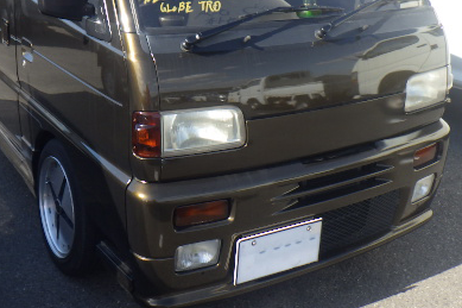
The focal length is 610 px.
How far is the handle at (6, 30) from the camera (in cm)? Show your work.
Endpoints: (6, 18), (6, 45)
True size ≈ 10.9 cm
Size in the image = 45 - 18 = 27 px
Distance = focal length · true size / size in the image = 610 · 10.9 / 27 = 246.3 cm
